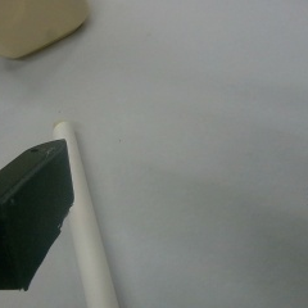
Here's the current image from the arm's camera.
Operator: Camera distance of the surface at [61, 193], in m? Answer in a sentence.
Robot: The distance from the camera to the surface at [61, 193] is 0.090 meters.
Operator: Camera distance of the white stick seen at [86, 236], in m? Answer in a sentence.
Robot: The distance from the camera to the white stick seen at [86, 236] is 0.139 meters.
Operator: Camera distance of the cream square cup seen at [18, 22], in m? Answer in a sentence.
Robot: The distance from the camera to the cream square cup seen at [18, 22] is 0.190 meters.
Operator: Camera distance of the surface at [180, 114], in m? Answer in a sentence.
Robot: The distance from the camera to the surface at [180, 114] is 0.160 meters.
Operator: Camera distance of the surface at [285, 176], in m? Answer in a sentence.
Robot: The distance from the camera to the surface at [285, 176] is 0.130 meters.
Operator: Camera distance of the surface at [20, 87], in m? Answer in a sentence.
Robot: The distance from the camera to the surface at [20, 87] is 0.203 meters.
